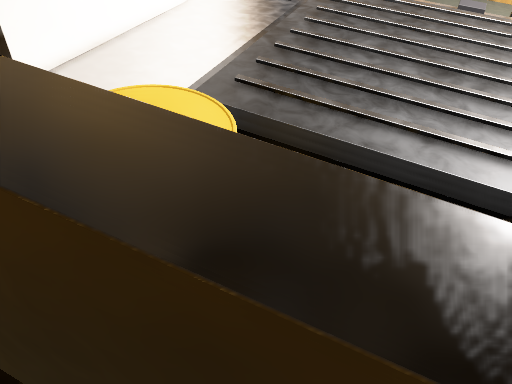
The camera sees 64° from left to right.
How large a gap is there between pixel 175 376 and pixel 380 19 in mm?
1243

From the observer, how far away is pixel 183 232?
184mm

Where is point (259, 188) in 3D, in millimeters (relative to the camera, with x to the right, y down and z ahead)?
(2, -2, 208)

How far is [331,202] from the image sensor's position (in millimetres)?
204

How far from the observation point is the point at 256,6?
1.562 meters

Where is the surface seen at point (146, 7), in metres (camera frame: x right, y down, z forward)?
(-0.363, -0.612, 1.368)

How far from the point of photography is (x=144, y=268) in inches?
7.18

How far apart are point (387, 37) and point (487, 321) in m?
1.132

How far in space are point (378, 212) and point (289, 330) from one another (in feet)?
0.248

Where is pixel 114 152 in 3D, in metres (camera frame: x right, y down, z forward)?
(-0.076, -0.021, 0.223)

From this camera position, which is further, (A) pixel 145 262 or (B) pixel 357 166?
(B) pixel 357 166

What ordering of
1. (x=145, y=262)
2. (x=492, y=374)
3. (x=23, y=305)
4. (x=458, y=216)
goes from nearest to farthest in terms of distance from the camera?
(x=492, y=374) → (x=145, y=262) → (x=458, y=216) → (x=23, y=305)

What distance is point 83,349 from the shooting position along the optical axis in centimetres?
30.3

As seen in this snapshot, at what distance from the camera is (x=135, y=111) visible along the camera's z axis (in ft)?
0.833

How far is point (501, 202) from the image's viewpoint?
719 mm

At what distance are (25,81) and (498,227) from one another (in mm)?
293

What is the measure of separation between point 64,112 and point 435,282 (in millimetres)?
222

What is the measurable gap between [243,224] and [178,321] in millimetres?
59

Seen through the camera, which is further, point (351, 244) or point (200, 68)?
point (200, 68)

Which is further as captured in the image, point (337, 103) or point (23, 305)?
point (337, 103)

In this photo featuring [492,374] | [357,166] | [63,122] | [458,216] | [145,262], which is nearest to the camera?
[492,374]

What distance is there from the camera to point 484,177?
2.384 feet

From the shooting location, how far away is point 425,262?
17.9 centimetres
